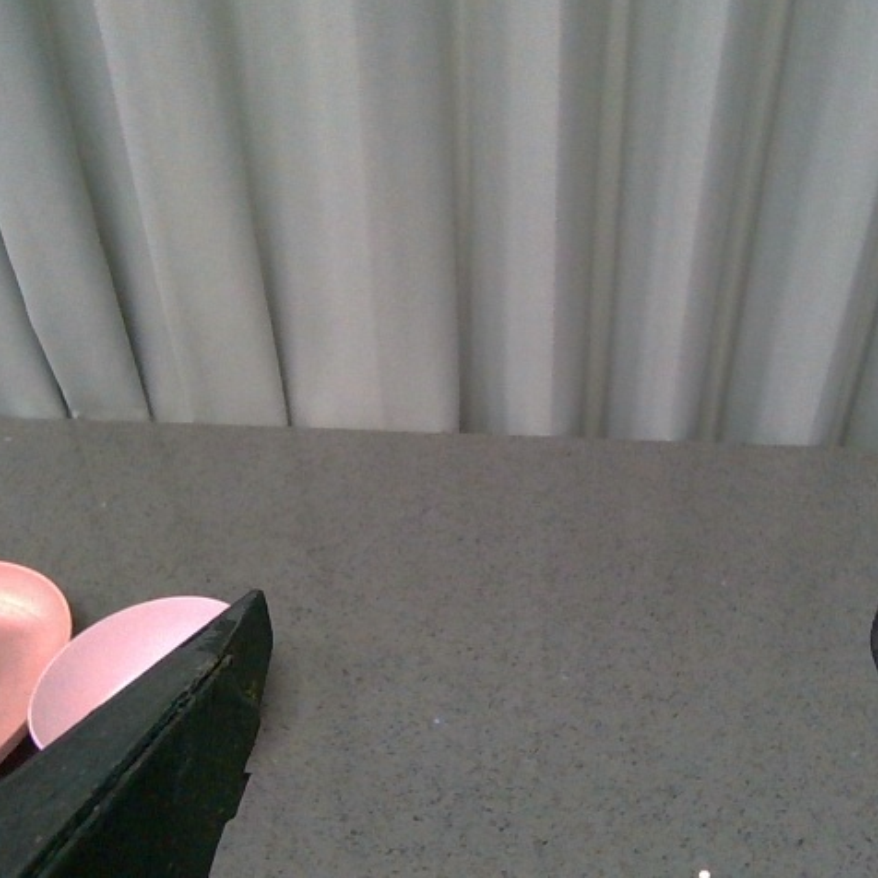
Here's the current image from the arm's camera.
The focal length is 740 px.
Q: Does the plate at 137,637 lie left or right of the jaws?
A: left
Q: What's the along-axis gap between the gripper tips and the plate at 137,637 (centimeters)? Digits only.
A: 25.5
Q: I'd like to know the vertical offset, gripper frame, from my fingers' line to the plate at 137,637. Report lengths in centimeters. Digits only. Positive means down.
A: 26.1
